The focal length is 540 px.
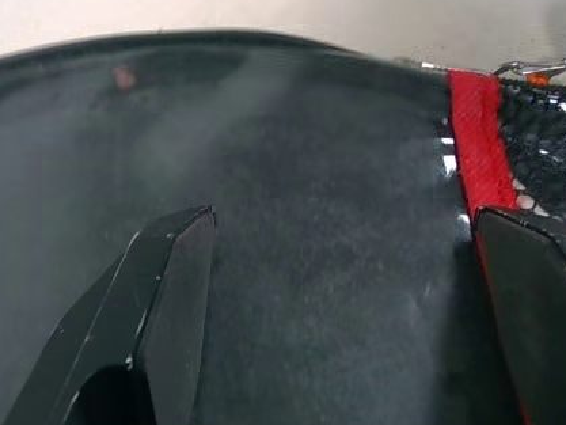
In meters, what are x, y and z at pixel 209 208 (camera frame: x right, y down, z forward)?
(-0.015, -0.001, 0.110)

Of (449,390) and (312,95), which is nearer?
(449,390)

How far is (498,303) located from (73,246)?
3.21 inches

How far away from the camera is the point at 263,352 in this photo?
0.320 feet

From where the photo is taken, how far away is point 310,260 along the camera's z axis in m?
0.109

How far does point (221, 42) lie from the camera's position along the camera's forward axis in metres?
0.135

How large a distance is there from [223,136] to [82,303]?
66 mm

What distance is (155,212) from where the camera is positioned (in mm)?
116

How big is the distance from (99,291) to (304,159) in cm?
6.3

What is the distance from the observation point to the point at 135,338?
0.213 ft

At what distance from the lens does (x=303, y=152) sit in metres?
0.124

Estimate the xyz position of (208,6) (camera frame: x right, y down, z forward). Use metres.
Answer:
(-0.028, -0.077, 0.199)

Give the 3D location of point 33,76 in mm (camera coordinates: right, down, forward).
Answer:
(-64, -35, 139)

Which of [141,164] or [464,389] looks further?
[141,164]

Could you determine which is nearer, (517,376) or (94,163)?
(517,376)

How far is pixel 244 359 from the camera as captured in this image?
97 millimetres

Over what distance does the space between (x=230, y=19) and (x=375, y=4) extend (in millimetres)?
54

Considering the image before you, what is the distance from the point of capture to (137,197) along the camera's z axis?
11.9 centimetres

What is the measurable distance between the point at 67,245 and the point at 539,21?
169 mm

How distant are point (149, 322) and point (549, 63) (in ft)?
0.480

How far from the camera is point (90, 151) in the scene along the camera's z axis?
5.07 inches
